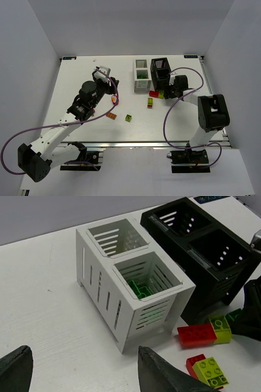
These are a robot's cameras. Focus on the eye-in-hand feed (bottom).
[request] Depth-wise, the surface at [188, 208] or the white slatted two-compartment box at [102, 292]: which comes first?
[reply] The nearer one is the white slatted two-compartment box at [102, 292].
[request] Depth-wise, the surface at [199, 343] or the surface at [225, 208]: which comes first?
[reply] The nearer one is the surface at [199, 343].
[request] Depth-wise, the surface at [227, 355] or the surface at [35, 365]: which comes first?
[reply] The nearer one is the surface at [35, 365].
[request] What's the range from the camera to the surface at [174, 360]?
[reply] The depth is 469 mm.
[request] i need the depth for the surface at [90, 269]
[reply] 458 mm.
